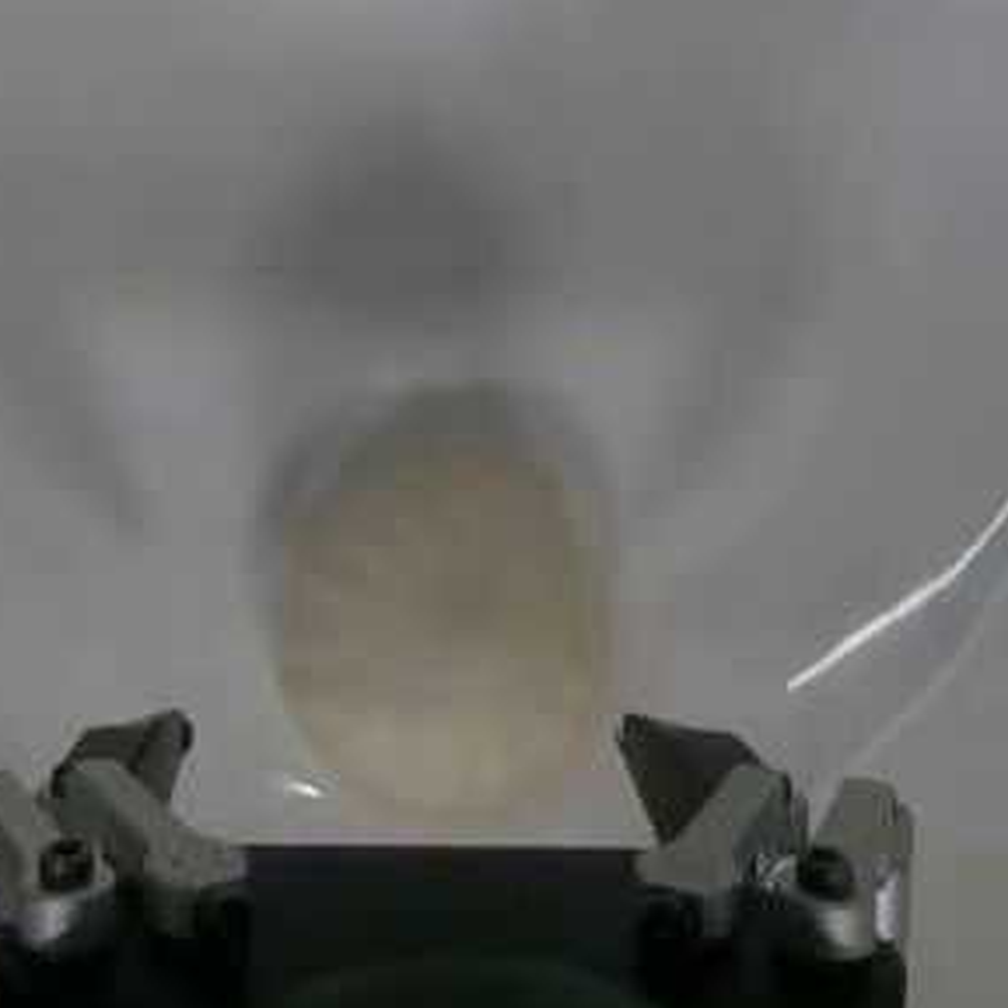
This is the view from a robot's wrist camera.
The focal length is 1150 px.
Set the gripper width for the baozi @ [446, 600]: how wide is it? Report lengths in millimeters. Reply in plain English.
Somewhere near 85 millimetres.
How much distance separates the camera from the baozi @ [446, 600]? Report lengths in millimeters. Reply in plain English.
I'd say 282 millimetres.
